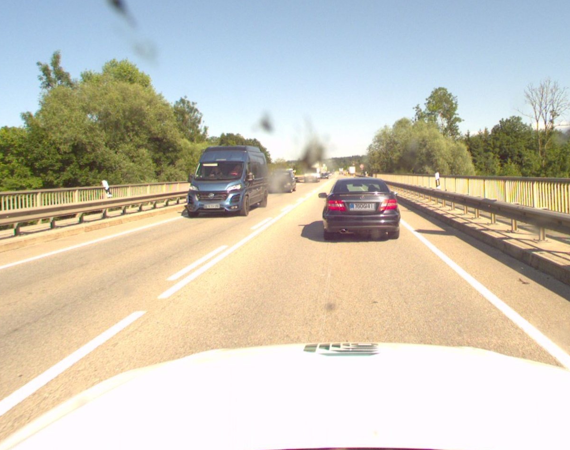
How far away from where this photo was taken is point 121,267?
8.04m

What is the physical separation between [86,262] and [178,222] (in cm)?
655

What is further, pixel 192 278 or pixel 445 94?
pixel 445 94

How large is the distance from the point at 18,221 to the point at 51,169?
31517 millimetres

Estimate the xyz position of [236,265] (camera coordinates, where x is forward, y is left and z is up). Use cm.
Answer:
(783, 76, -63)

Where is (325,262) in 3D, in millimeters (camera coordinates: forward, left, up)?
(7823, -715, -611)

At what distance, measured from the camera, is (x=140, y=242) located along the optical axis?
11.1 metres

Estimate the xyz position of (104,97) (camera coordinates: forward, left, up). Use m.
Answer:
(41.25, 15.64, 11.16)

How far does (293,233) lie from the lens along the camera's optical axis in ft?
38.0

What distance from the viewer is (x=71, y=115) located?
4108 centimetres

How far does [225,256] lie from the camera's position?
28.1 feet

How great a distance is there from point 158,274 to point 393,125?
212 ft

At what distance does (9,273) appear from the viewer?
8.03 meters

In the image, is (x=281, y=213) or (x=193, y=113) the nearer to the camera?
(x=281, y=213)

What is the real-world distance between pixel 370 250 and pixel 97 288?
469cm

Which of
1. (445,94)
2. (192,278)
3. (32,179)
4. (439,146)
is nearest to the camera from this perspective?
(192,278)

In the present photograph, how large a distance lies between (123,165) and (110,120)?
20.3 ft

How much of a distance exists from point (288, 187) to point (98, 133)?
18.9 meters

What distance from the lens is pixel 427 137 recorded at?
5603cm

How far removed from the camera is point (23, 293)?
6586mm

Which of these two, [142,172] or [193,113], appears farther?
[193,113]

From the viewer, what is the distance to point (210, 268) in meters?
7.63

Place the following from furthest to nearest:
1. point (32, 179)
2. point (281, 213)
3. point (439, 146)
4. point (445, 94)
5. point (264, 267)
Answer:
point (445, 94)
point (439, 146)
point (32, 179)
point (281, 213)
point (264, 267)
